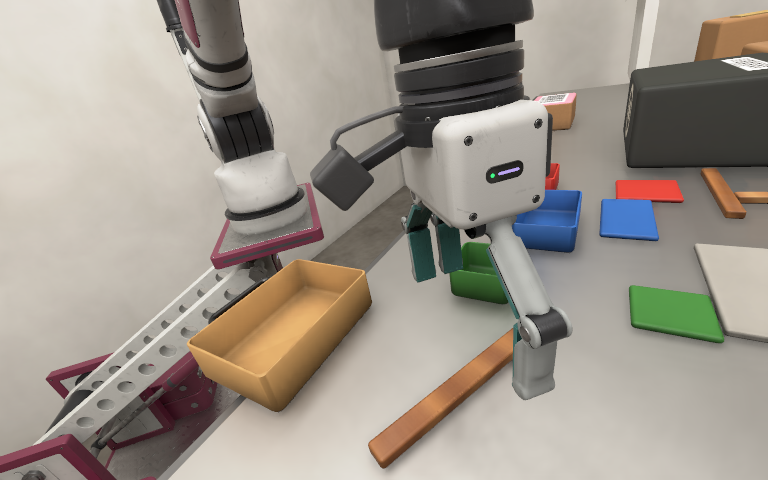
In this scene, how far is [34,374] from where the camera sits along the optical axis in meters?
1.219

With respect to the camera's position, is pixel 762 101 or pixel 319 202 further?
pixel 319 202

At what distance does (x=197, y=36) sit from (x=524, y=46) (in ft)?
8.381

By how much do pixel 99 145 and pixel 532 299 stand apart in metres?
1.697

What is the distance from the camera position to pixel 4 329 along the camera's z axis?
1.145 metres

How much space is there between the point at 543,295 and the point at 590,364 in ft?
0.637

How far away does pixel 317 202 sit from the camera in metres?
2.393

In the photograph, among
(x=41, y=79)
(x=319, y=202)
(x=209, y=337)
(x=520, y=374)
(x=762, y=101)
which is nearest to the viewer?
(x=520, y=374)

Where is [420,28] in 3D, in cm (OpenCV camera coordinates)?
(1.5, -8.9, 14.2)

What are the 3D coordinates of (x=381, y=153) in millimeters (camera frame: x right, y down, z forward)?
(-1, -44, 174)

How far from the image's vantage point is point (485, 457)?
247 millimetres

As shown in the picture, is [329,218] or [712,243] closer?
[712,243]

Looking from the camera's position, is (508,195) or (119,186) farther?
(119,186)

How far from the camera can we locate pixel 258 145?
64.1 centimetres

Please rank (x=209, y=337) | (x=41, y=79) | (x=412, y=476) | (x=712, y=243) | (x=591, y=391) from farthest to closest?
(x=41, y=79) > (x=712, y=243) > (x=209, y=337) > (x=591, y=391) > (x=412, y=476)

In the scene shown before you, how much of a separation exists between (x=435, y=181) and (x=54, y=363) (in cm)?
173.5

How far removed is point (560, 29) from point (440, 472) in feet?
9.151

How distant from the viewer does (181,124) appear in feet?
5.139

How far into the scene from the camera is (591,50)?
2226 millimetres

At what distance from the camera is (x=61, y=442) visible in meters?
0.684

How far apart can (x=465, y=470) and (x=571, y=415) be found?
94 mm

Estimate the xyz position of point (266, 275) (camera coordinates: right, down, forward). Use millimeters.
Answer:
(-257, 78, 739)

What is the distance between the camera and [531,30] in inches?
91.80
